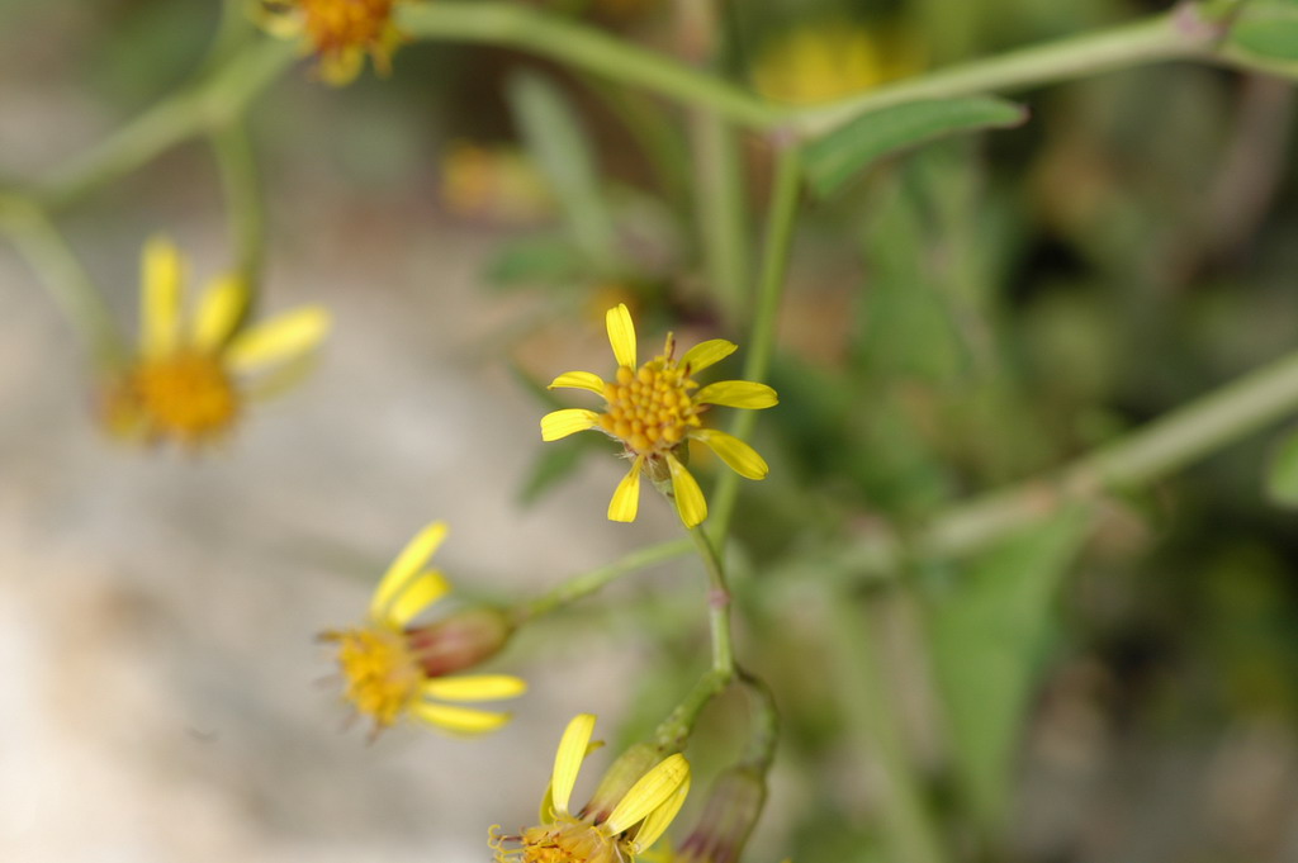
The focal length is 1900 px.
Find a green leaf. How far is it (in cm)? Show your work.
Position in the image: (998, 652)
Endpoints: (972, 810), (1029, 530)
Apparent span = sqrt((1029 - 972)^2 + (810 - 530)^2) = 286 px
Actual span ≈ 2.5 cm
Distance from the camera = focal length * actual span / apparent span = 1900 * 2.5 / 286 = 16.6 cm
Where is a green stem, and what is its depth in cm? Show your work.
Position in the image: (763, 318)
Endpoints: (720, 540), (795, 147)
Apparent span = sqrt((795 - 720)^2 + (540 - 147)^2) = 400 px
Actual span ≈ 2.9 cm
Distance from the camera = focal length * actual span / apparent span = 1900 * 2.9 / 400 = 13.8 cm
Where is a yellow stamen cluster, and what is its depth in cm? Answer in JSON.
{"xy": [650, 406], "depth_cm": 12.8}
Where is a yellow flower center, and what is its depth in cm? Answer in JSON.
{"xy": [564, 845], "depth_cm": 12.7}
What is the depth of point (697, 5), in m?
0.17
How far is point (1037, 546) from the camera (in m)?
0.17
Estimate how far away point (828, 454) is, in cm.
17.0
